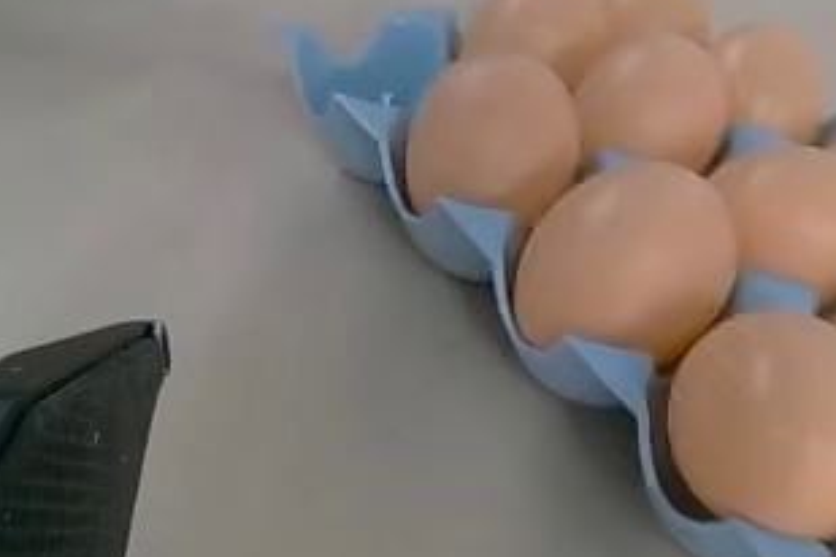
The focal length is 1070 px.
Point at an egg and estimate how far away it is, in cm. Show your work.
Pixel: (626, 263)
Edge pixels: (525, 244), (734, 273)
Size in the image = √((734 − 525)² + (273 − 244)²) = 211 px
Physical size ≈ 4.5 cm
Depth = focal length × physical size / size in the image = 1070 × 4.5 / 211 = 22.8 cm
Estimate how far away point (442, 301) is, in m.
0.26
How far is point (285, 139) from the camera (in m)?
0.30
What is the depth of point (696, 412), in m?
0.20
